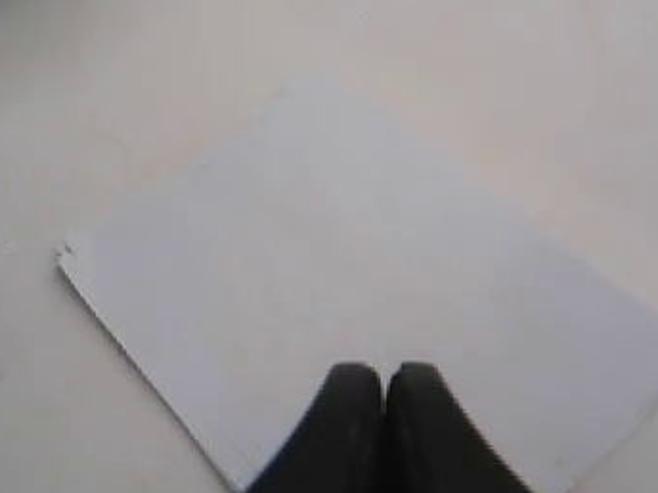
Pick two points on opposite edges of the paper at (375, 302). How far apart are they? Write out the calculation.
Real span ≈ 23.5 cm
Opposite edges: (234, 488), (468, 180)
Apparent span = √((468 − 234)² + (488 − 180)²) = 387 px
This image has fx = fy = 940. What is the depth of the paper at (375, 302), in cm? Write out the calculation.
Depth = focal length × real span / apparent span = 940 × 23.5 / 387 = 57.1 cm
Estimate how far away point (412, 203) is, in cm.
59.0
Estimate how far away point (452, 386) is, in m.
0.514
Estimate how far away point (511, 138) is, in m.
0.617
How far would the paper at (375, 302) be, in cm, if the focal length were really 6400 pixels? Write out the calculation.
Depth = focal length × real span / apparent span = 6400 × 23.5 / 387 = 388.6 cm
